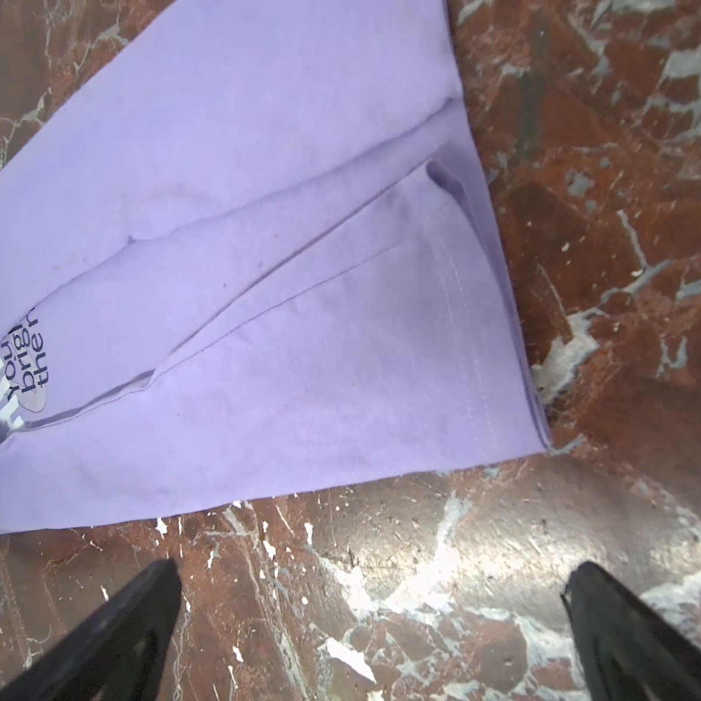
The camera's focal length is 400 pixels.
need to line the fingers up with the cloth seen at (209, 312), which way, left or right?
left
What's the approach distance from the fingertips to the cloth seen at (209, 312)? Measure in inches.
5.3 inches
